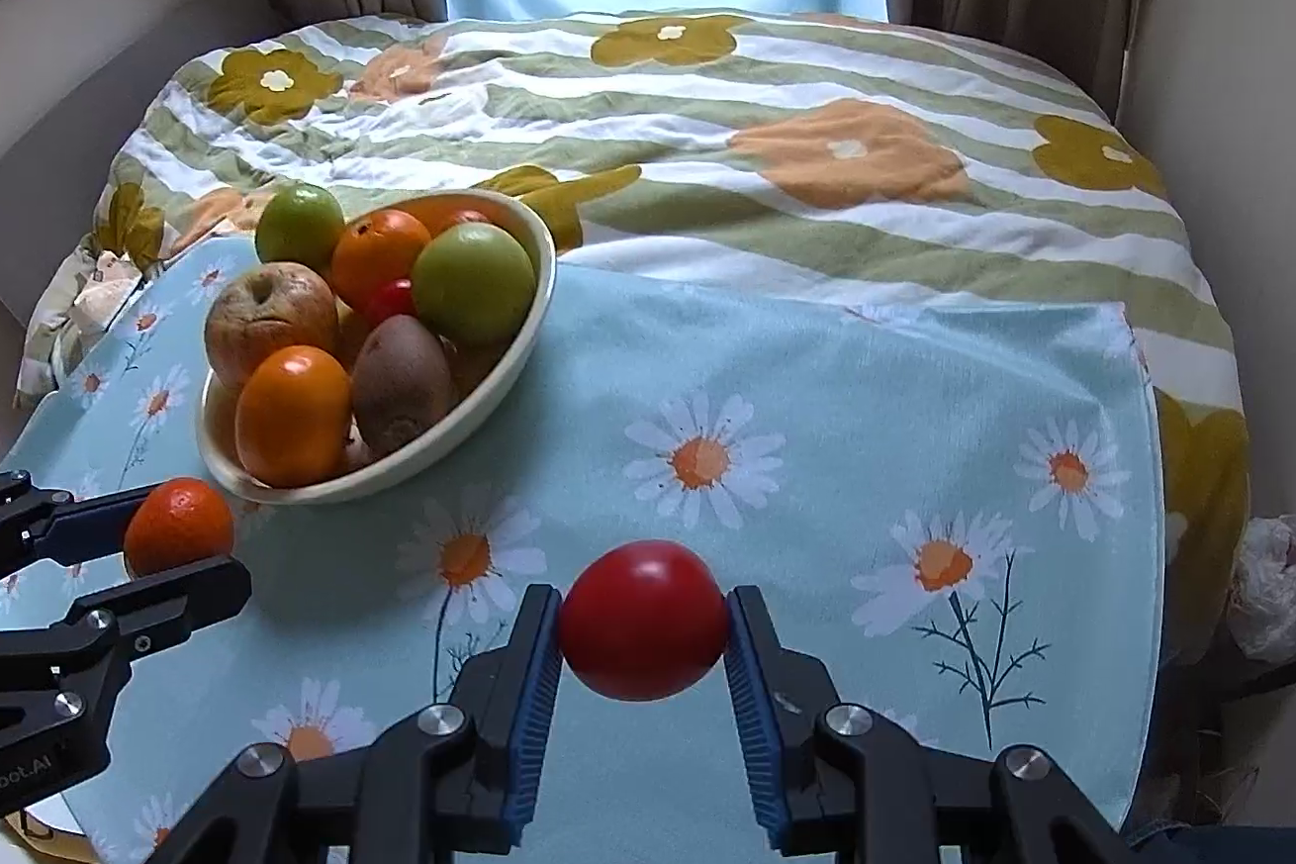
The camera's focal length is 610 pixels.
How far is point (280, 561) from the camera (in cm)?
23.7
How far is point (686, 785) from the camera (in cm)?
17.0
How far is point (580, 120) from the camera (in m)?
0.78
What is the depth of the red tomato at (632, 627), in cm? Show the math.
Physical span: about 3.2 cm
Endpoints: (568, 665), (715, 581)
Span in the image = sqrt((715 - 568)^2 + (665 - 581)^2) = 169 px
Depth = focal length * physical span / span in the image = 610 * 3.2 / 169 = 11.6 cm
